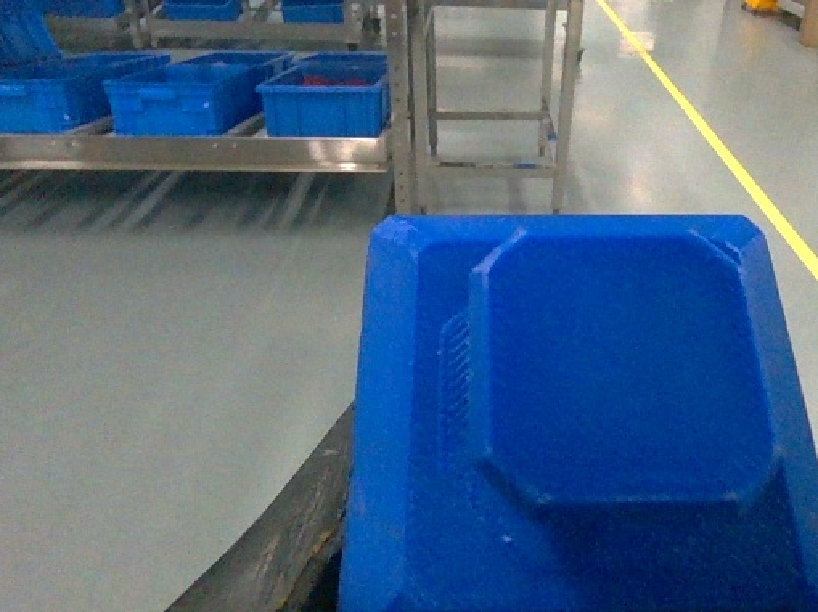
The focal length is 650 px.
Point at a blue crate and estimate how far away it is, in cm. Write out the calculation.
Position in the image: (299, 111)
Edges: (261, 95), (386, 95)
Span in the image = 386 − 261 = 125 px
Real span ≈ 36.5 cm
Depth = focal length × real span / span in the image = 650 × 36.5 / 125 = 189.8 cm
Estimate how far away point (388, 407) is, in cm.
6.4
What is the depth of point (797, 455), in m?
0.06
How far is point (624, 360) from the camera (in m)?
0.06
